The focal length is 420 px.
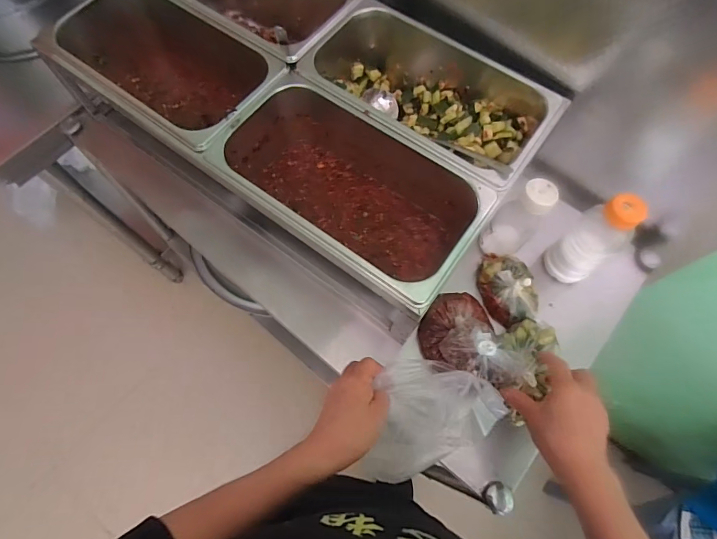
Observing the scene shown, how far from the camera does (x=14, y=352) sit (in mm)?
1143

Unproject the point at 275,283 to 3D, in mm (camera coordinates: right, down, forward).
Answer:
(-128, 22, 647)

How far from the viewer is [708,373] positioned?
82.0cm

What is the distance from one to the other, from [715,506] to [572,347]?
52.1cm

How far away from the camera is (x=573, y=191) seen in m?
0.660

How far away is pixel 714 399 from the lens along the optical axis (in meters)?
0.843

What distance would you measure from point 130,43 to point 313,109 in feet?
1.078

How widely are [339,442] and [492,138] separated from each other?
43.9 centimetres

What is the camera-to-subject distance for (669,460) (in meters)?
1.055

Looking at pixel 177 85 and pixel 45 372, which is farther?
pixel 45 372

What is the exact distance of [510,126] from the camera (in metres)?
0.582

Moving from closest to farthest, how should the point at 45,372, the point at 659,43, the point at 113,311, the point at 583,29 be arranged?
the point at 659,43, the point at 583,29, the point at 45,372, the point at 113,311

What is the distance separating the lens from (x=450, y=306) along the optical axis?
0.572 metres

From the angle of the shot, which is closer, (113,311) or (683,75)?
(683,75)

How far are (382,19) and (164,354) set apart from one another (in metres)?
1.266

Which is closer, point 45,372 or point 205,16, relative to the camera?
point 205,16

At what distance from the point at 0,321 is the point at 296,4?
1.158 m

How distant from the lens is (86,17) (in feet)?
1.961

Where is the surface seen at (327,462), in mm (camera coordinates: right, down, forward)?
(-30, 180, 395)

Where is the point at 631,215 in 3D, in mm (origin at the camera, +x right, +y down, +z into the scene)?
(307, -61, 478)

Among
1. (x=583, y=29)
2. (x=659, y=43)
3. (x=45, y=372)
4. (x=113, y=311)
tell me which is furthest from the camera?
(x=113, y=311)

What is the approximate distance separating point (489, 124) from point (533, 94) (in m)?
0.064

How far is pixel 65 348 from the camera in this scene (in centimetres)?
130.3
